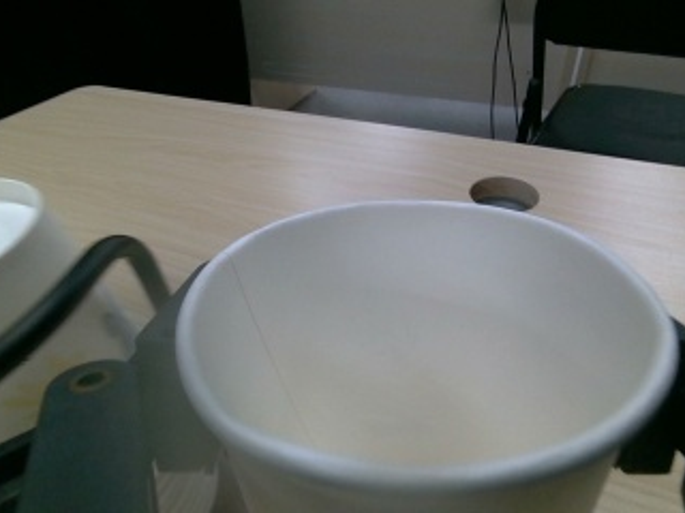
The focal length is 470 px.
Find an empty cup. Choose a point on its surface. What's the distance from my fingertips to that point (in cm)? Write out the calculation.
Where the fingertips would meet: at (391, 283), depth ~ 11.2 cm
Empty cup: at (424, 353), depth ~ 11.0 cm
Forward = object depth - fingertip depth = 11.0 - 11.2 = -0.2 cm
Right of the fingertips ~ 0.8 cm
Down from the fingertips ~ 1.7 cm
Distance = sqrt(forward**2 + right**2 + down**2) = sqrt((-0.2)**2 + 0.8**2 + 1.7**2) = 1.9 cm
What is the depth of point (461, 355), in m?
0.106
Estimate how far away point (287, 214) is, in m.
0.337
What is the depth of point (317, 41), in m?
1.545
